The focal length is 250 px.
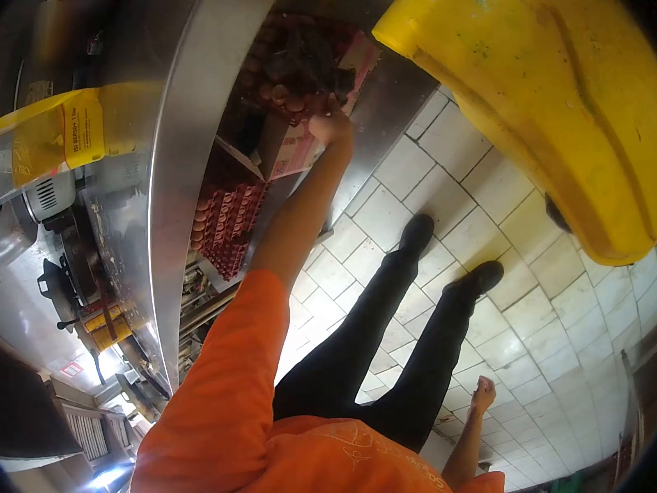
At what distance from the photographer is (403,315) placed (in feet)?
3.592

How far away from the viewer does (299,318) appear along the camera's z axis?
1452 millimetres

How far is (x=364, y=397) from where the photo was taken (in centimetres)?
142.9

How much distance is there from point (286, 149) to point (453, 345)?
0.670 metres

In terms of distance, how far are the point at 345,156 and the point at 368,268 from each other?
77.0cm

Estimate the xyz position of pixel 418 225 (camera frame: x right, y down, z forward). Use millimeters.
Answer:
(333, -77, 892)

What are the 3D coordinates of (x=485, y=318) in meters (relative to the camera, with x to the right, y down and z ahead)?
(0.666, 0.307, 0.893)

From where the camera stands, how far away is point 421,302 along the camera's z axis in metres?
1.017

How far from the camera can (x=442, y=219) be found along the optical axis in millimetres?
847

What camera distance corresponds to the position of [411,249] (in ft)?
3.000

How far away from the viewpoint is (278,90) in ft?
1.599

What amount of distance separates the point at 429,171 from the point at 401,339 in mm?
790

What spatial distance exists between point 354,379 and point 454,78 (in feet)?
1.837

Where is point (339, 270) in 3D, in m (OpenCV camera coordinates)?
(0.050, 0.109, 1.173)

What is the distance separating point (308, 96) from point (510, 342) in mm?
1204

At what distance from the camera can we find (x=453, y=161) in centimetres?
75.0

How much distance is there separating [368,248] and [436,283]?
1.067 feet

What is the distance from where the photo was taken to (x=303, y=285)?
1.355m
